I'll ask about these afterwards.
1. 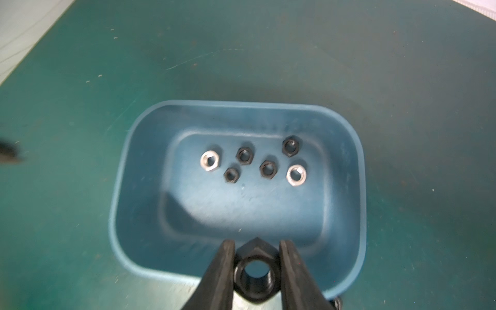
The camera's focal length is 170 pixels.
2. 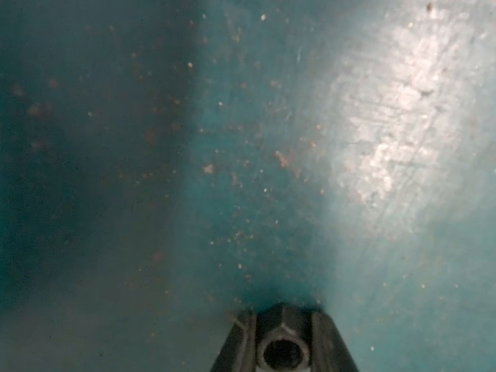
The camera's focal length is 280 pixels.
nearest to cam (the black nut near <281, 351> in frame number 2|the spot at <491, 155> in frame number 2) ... The spot at <491, 155> in frame number 2.
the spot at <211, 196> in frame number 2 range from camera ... 8.2 cm.
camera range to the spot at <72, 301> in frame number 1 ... 26.5 cm.
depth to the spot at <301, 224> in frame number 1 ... 25.8 cm.
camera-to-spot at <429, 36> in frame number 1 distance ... 32.4 cm.
